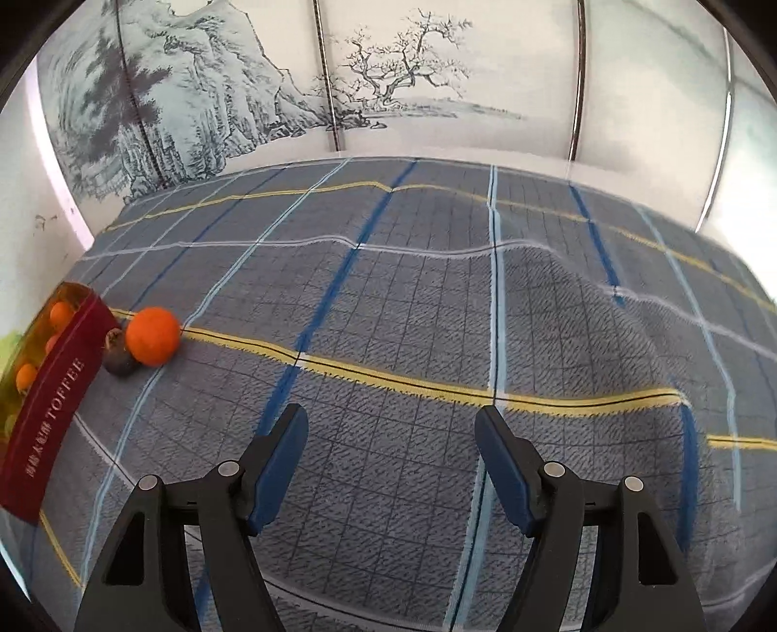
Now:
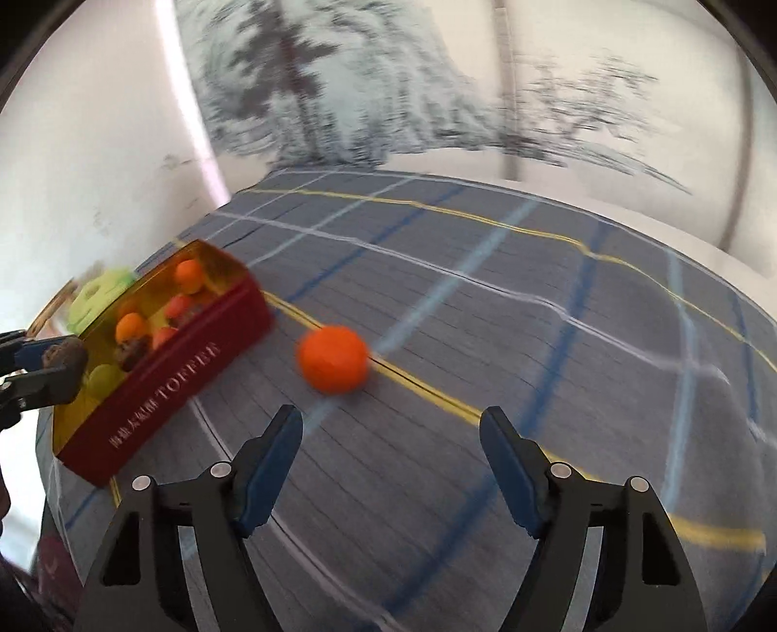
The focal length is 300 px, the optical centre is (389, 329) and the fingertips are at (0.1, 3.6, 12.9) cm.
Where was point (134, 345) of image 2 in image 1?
[29, 389]
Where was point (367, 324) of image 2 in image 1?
[184, 305]
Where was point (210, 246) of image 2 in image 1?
[72, 284]
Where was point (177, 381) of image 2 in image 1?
[58, 400]
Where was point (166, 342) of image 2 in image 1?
[41, 370]
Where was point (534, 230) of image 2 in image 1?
[336, 185]
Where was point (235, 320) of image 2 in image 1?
[89, 335]
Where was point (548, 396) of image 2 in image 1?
[325, 312]
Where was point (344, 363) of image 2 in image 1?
[159, 337]
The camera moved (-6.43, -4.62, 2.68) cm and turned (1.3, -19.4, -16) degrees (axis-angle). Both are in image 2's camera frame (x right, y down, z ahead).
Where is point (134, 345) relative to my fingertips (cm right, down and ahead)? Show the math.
Match in image 1: (29, 389)
Lens distortion: too large to triangulate
Estimated depth: about 21.7 cm
Right of the camera: about -25.4 cm
Down from the camera: about 1.6 cm
From the fingertips = (right, down, depth) - fingertips = (-25.4, 1.6, 21.7) - (0.1, 3.6, 12.9) = (-25.5, -2.0, 8.8) cm
Is that point where the fingertips would close? no
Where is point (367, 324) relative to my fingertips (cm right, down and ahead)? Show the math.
Match in image 1: (184, 305)
Lens distortion: too large to triangulate
Estimated depth: about 21.9 cm
Right of the camera = (x - centre x) * depth / focal length = (367 - 389) * 21.9 / 300 = -1.6 cm
Down from the camera = (y - centre y) * depth / focal length = (324 - 329) * 21.9 / 300 = -0.4 cm
From the fingertips = (right, down, depth) - fingertips = (-1.6, -0.4, 21.9) - (0.1, 3.6, 12.9) = (-1.7, -4.0, 9.0) cm
Is that point where the fingertips would close? no
